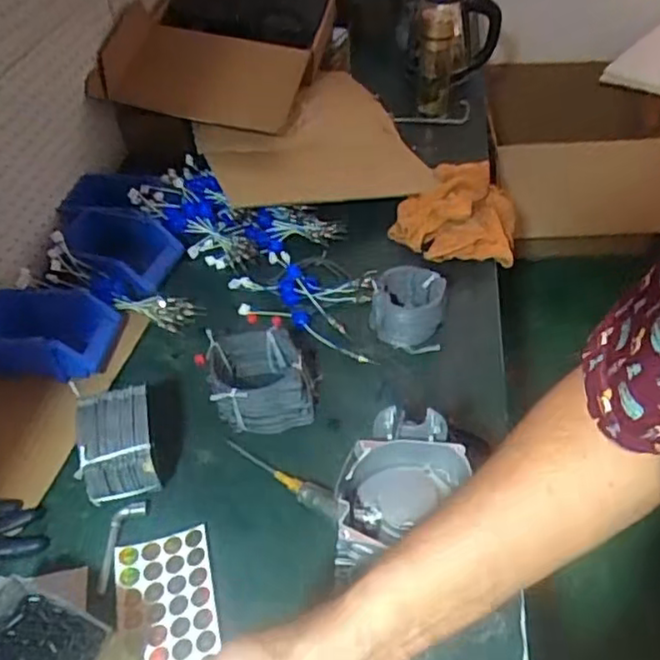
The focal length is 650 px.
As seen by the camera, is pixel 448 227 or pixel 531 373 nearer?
pixel 448 227

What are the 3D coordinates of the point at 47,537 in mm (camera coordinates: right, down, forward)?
(-331, 243, 762)

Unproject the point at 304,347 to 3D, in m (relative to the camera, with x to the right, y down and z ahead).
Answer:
(-0.036, 0.026, 0.931)

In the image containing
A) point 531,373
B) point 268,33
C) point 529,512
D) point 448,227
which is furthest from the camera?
point 531,373

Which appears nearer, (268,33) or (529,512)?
(529,512)

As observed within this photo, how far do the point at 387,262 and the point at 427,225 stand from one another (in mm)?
114

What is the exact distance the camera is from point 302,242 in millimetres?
1136

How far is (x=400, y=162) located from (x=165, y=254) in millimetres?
511

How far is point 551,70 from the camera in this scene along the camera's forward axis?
231.9 centimetres

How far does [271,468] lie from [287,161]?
0.672m

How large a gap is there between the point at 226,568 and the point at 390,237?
0.648m

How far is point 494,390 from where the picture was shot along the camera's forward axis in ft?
3.118

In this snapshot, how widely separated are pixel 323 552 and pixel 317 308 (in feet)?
1.281

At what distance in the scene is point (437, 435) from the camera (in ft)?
1.968

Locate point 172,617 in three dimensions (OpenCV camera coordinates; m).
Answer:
(-0.167, 0.306, 0.694)

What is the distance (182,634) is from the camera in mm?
674

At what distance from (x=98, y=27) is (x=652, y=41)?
1.971 m

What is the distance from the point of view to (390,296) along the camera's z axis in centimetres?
98.1

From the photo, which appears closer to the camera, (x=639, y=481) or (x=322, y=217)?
(x=639, y=481)

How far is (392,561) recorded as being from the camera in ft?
1.260

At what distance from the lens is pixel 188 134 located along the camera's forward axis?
3.871 feet

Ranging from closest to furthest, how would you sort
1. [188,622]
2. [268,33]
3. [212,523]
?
[188,622]
[212,523]
[268,33]

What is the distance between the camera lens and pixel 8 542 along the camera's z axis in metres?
0.734
